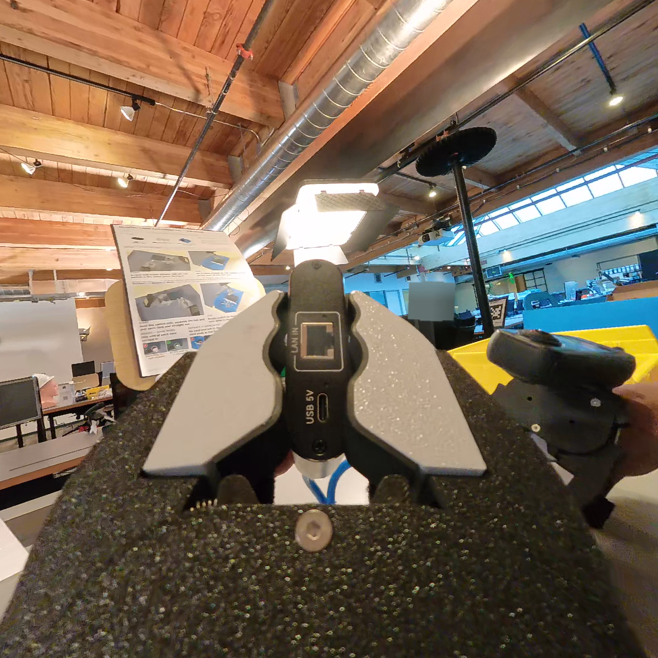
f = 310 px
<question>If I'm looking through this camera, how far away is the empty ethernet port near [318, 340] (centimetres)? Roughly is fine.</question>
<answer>11 centimetres.</answer>
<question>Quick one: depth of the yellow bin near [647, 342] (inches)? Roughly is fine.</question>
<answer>About 23 inches from the camera.</answer>
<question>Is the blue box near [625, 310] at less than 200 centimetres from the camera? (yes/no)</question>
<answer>Yes</answer>
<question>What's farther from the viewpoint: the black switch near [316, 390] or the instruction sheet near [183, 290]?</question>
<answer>the instruction sheet</answer>
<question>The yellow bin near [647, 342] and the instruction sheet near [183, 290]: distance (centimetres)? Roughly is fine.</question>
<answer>Roughly 90 centimetres in a straight line.</answer>
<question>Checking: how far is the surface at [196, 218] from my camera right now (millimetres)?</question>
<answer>About 4562 millimetres from the camera.</answer>
